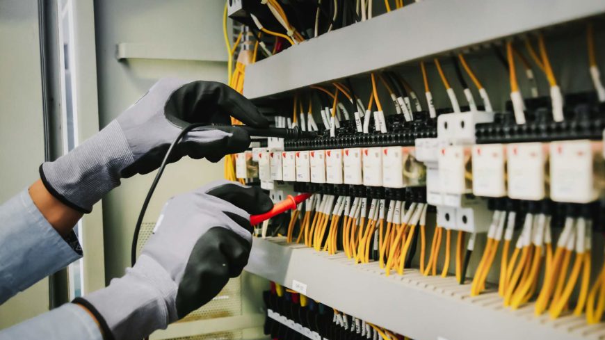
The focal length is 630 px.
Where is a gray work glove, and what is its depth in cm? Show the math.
Position in the image: (153, 138)
Endpoints: (46, 185), (247, 100)
Apparent size = √((247 - 46)² + (185 - 100)²) = 218 px
Real size ≈ 19.6 cm
Depth = focal length · real size / apparent size = 630 · 19.6 / 218 = 56.6 cm
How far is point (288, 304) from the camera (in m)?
0.776
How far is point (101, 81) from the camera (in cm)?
76.5
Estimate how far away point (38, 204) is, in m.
0.572
